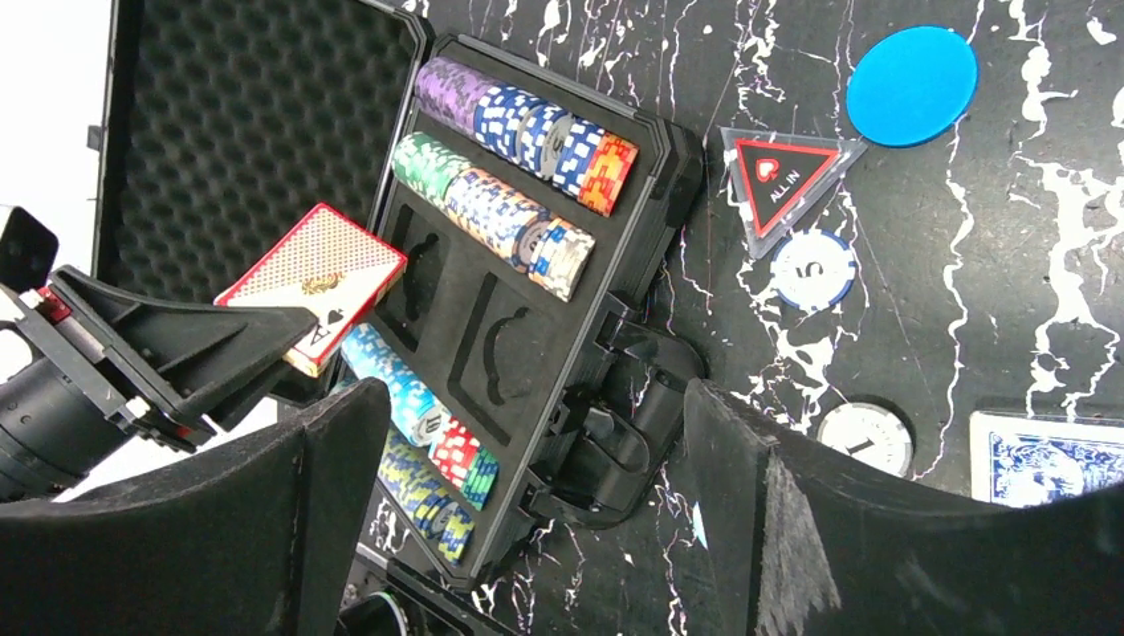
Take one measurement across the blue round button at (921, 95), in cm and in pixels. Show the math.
True size ~ 5.0 cm
Opposite edges: (873, 47), (951, 125)
Apparent size = sqrt((951 - 873)**2 + (125 - 47)**2) = 110 px
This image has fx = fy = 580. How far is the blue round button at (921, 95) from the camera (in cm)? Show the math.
Depth = focal length * true size / apparent size = 580 * 5.0 / 110 = 26.4 cm
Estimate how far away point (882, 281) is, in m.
0.263
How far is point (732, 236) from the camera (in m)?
0.310
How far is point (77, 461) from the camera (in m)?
0.273
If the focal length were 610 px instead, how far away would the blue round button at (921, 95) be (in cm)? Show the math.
Depth = focal length * true size / apparent size = 610 * 5.0 / 110 = 27.7 cm
